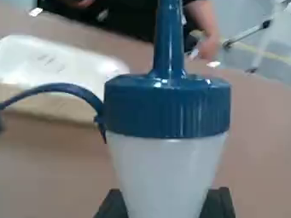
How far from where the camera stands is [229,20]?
142.39 inches

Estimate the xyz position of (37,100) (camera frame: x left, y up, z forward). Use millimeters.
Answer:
(150, 13, 490)

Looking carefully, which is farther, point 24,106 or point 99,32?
point 99,32

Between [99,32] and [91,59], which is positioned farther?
[99,32]

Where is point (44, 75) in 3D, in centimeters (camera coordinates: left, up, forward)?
(14.3, 4.9, 49.7)

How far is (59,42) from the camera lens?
688 mm

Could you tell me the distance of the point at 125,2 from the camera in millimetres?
1134

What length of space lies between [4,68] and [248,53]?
9.650 feet

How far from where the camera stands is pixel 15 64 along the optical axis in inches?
19.58

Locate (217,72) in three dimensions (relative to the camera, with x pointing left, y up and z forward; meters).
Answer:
(-0.185, 0.095, 0.825)

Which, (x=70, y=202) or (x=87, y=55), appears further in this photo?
(x=87, y=55)

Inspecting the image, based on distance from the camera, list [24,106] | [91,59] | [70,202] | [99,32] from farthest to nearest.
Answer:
[99,32]
[91,59]
[24,106]
[70,202]

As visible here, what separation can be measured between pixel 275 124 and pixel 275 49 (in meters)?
2.77

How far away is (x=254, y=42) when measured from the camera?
3.25 m

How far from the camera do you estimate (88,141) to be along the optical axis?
509 mm

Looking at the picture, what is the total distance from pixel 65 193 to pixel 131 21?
851mm

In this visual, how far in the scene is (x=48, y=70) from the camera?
50.8cm

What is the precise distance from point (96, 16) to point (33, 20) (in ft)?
1.53

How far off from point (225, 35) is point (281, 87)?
2469 mm

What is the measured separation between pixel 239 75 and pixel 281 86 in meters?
0.14

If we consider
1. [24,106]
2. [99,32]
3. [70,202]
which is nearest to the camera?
[70,202]

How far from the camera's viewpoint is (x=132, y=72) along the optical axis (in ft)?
2.29

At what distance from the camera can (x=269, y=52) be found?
322.2cm
